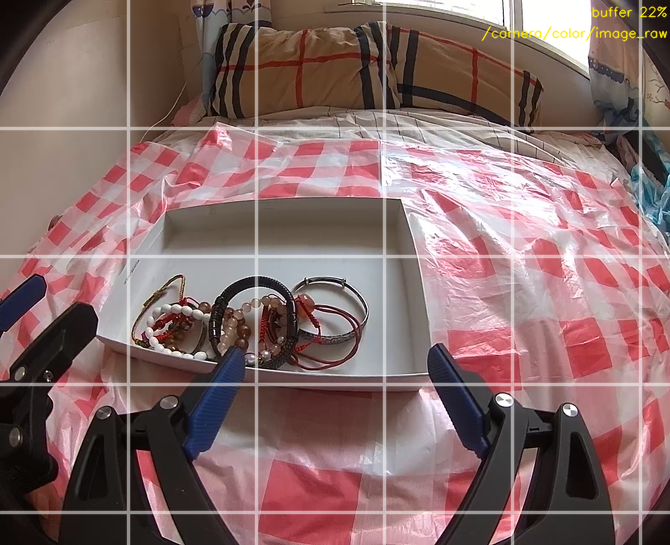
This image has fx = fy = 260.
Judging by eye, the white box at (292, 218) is 10.8 in from the camera.
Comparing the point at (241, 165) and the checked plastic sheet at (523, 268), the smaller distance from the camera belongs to the checked plastic sheet at (523, 268).
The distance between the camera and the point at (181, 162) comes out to 20.3 in.
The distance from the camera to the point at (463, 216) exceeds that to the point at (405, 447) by 5.4 in.
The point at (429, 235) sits 10.2 in from the camera.
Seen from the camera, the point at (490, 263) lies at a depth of 8.6 in.
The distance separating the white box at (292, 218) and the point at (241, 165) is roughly 11.7 in.
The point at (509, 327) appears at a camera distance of 6.8 in.
